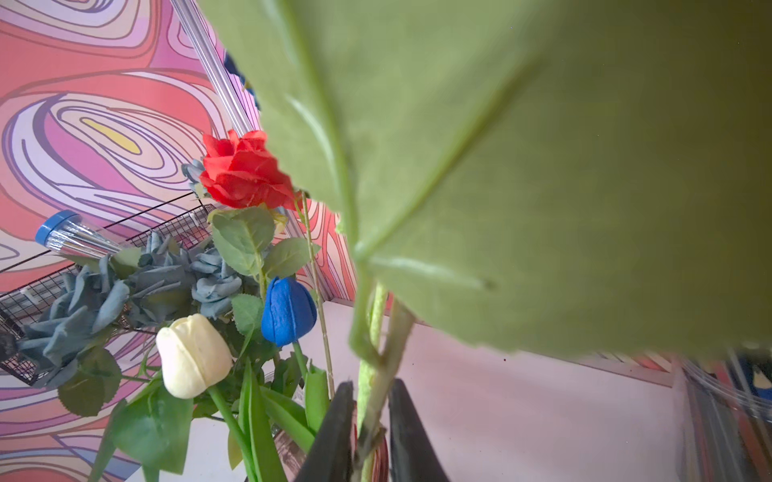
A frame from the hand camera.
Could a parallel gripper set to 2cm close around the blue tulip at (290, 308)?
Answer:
no
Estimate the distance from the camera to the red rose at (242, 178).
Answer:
20.3cm
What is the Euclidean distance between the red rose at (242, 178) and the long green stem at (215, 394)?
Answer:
14.3cm
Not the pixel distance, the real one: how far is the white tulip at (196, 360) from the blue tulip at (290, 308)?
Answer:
6.1cm
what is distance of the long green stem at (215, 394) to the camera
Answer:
18.3cm
